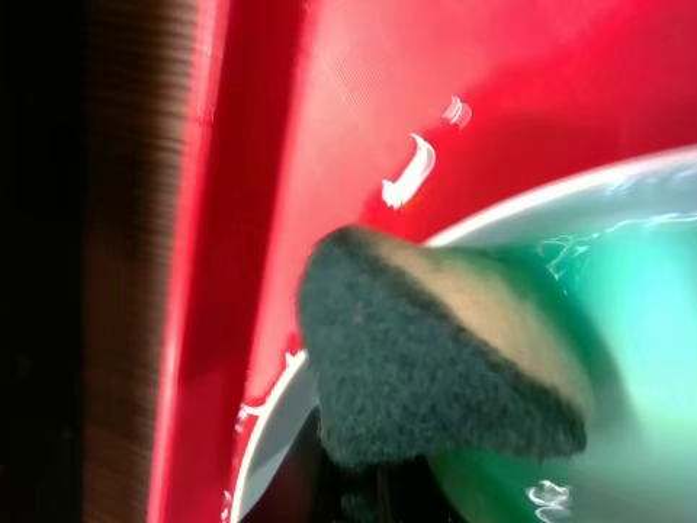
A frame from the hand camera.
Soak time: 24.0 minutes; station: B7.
Query: Depth estimate for point (551,205), please. Use m. Leave out the unit.
Result: 0.081
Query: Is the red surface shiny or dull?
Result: Shiny, with bright reflections
Query: what is distance of point (257,273) to the camera
Use m. Leave out the unit.
Result: 0.110
Query: Please tell me the depth of the plate at (680,249) as seen from the camera. Use m. Leave out the unit.
Result: 0.075
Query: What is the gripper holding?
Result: It is holding a sponge with a dark green scouring side and a tan side.
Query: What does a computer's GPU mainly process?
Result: Graphics and parallel calculations
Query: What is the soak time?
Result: The soak time is 24.0 minutes.
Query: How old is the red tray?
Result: I can't tell the red tray's age from the photo.
